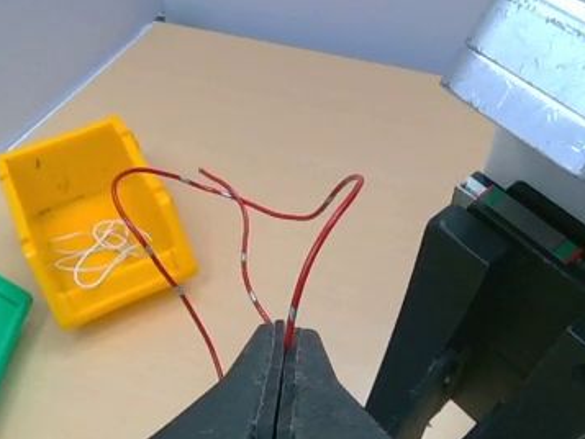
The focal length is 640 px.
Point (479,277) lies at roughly 16.1 centimeters from the camera.
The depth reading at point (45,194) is 62.5 centimeters.
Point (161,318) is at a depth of 54.3 centimeters.
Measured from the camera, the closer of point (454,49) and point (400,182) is point (400,182).
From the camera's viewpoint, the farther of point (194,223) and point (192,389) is point (194,223).
